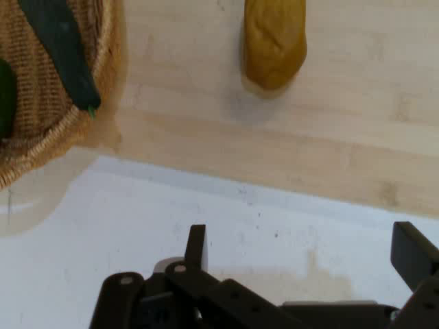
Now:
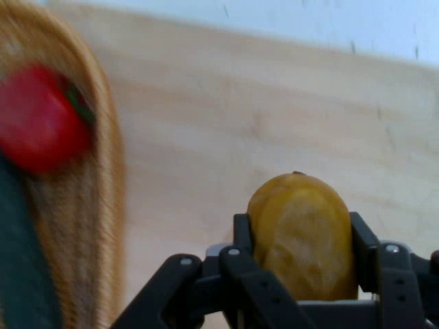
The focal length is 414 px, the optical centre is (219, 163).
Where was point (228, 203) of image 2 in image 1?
out of view
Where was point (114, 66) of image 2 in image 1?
out of view
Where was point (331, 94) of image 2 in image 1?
out of view
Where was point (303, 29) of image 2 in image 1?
out of view
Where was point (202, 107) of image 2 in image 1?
out of view
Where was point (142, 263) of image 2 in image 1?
[142, 14]
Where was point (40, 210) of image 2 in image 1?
out of view
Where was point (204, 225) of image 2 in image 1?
out of view
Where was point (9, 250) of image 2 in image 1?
out of view
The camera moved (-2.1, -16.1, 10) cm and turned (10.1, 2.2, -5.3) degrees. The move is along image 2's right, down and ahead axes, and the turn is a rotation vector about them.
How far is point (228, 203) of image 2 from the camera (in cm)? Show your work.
In image 1: out of view, so can't triangulate
Depth: about 33.3 cm
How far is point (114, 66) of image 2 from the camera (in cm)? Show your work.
In image 1: out of view, so can't triangulate
Depth: about 38.9 cm
